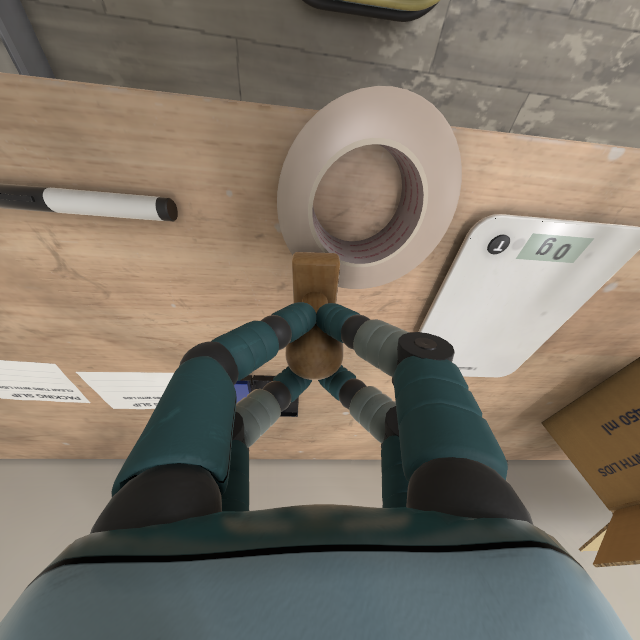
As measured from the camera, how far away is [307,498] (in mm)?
523

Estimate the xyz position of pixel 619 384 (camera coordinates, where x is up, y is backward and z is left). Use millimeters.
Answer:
(-104, -365, -481)

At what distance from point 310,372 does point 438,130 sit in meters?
0.15

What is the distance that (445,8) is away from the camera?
0.62 m

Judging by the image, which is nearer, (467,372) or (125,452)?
(467,372)

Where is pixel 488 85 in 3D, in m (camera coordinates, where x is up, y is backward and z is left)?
(0.744, -0.720, -0.534)

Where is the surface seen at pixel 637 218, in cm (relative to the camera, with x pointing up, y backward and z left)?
(9.5, -21.2, -29.7)

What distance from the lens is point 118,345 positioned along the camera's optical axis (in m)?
0.30

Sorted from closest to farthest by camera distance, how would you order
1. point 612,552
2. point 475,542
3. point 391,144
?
1. point 475,542
2. point 391,144
3. point 612,552

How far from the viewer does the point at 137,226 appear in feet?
0.67

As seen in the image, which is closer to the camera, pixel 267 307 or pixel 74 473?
pixel 267 307

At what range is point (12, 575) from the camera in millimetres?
403

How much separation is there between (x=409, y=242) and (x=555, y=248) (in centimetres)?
15.4

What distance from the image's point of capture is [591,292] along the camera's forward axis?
24.3cm

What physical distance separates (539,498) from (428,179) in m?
0.83

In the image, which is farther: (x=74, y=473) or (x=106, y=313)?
(x=74, y=473)

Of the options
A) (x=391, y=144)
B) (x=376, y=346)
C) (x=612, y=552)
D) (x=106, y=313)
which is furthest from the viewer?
(x=612, y=552)

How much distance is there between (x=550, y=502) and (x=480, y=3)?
4.323ft

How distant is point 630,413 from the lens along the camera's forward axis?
35.1 cm

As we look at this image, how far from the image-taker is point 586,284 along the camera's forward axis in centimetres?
23.7

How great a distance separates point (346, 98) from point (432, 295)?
204mm

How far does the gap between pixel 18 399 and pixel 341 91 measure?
108.1cm

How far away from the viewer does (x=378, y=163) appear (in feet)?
0.59
